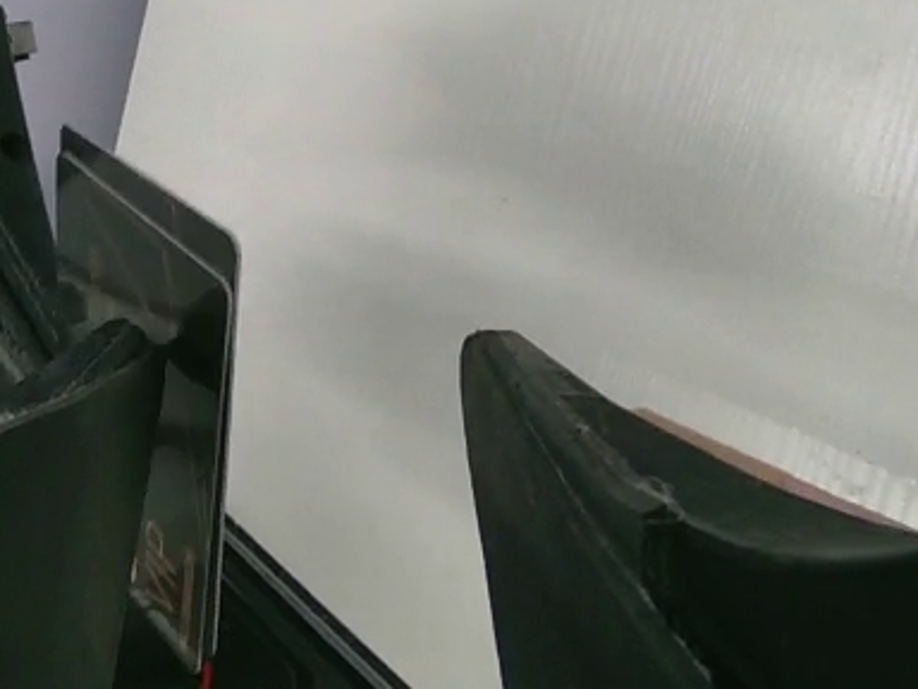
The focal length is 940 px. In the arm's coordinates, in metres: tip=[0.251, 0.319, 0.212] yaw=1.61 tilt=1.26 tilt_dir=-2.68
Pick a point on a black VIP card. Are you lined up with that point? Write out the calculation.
Black VIP card: pixel (142, 257)
Going straight down, the gripper lands at: (308, 344)
Error right in the image: about -0.018 m
Error up in the image: about 0.015 m
Image right, in the arm's axes = (cos(yaw), sin(yaw)) = (cos(1.61), sin(1.61)) = (-0.039, 0.999)
Image up, in the arm's axes = (-sin(yaw), cos(yaw)) = (-0.999, -0.039)
Move = error right * image right + error up * image up = -0.018 * (-0.039, 0.999) + 0.015 * (-0.999, -0.039) = (-0.014, -0.019) m
Target = tip + move = (0.251, 0.319) + (-0.014, -0.019) = (0.237, 0.300) m
Distance to move = sqrt((-0.014)^2 + (-0.019)^2) = 0.024 m
Lined up (within 0.02 m)? 0.024 >= 0.02, so no
